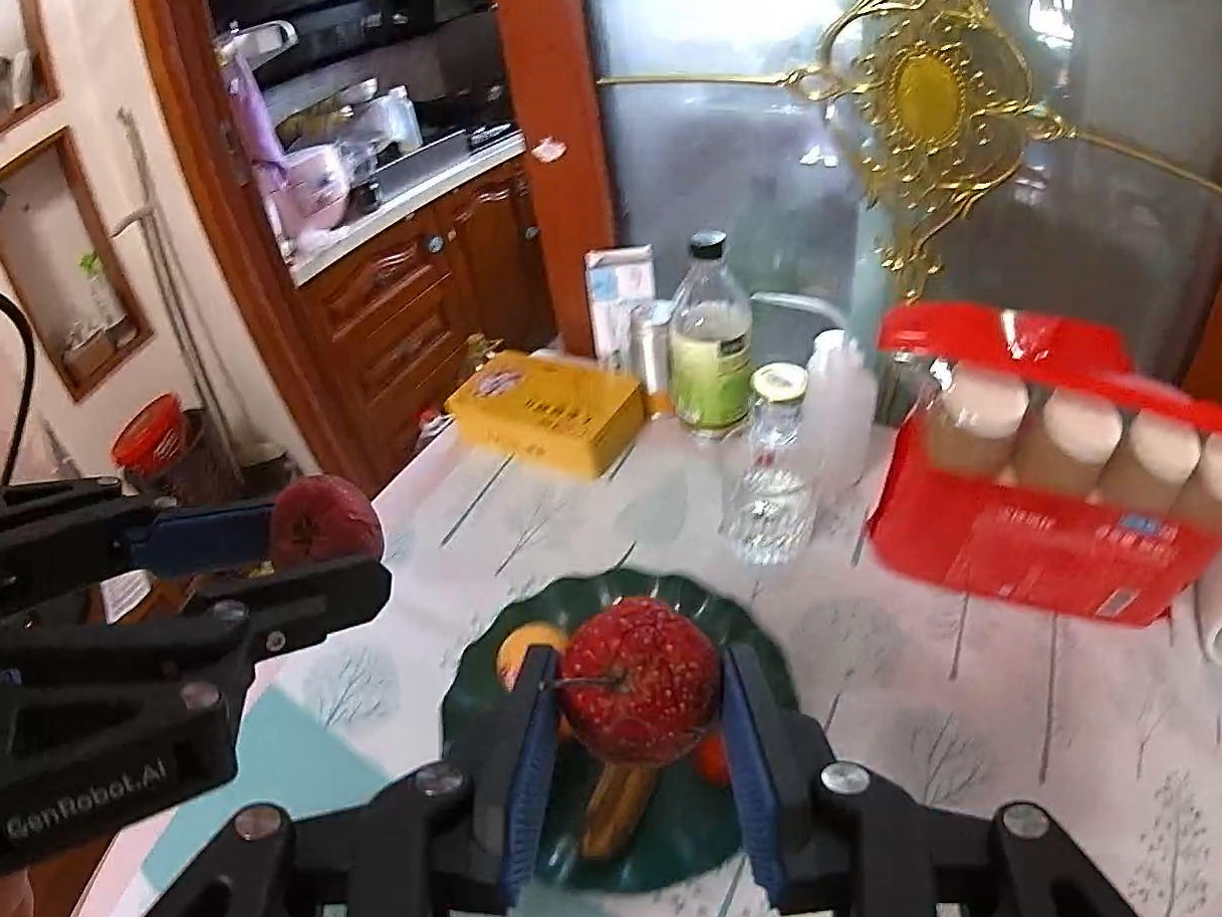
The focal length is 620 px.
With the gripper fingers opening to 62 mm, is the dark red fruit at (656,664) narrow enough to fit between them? Yes
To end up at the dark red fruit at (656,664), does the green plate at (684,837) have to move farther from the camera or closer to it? Closer
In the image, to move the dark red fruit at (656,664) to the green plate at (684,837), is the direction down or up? Down
